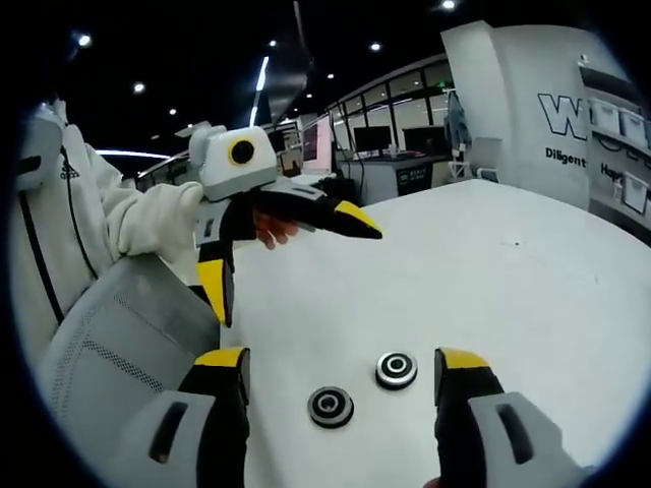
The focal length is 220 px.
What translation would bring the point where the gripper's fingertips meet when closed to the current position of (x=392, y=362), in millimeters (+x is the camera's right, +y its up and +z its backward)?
(54, -52, -67)

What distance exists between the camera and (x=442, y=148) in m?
2.02

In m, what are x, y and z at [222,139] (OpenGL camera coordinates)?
(-0.102, 0.100, -0.158)

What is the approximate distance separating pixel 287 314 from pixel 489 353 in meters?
0.29

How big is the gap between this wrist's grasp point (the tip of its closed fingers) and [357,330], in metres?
0.15

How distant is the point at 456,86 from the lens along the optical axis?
1.54 m

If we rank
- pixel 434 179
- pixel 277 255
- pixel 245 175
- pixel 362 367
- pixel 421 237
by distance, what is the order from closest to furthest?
pixel 245 175
pixel 362 367
pixel 421 237
pixel 277 255
pixel 434 179

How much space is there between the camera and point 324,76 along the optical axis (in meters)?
3.28

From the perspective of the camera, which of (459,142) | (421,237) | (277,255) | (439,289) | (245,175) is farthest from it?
(459,142)

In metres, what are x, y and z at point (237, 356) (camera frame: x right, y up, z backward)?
(-0.048, -0.052, -0.090)

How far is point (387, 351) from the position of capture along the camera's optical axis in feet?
0.75

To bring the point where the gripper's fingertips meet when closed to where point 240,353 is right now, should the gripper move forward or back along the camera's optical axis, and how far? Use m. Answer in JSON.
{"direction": "back", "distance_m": 0.032}

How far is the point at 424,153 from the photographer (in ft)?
6.97

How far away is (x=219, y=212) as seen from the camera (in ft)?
0.57

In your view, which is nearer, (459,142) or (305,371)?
(305,371)

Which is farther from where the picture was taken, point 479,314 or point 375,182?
point 375,182

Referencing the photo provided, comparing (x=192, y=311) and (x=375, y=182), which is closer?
(x=192, y=311)

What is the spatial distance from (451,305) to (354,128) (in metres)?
2.56

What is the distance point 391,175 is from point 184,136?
4.82 meters

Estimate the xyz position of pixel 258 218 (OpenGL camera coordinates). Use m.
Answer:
(-0.086, 0.037, -0.235)

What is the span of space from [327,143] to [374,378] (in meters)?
0.74

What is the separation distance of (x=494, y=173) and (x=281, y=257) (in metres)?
2.10

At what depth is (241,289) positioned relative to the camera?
401mm

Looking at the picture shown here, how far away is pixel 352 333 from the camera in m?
0.26

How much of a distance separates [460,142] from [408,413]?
2383 mm

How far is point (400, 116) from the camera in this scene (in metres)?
3.24

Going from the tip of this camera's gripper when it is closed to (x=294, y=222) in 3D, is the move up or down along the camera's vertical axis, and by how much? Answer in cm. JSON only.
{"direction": "up", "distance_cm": 9.1}
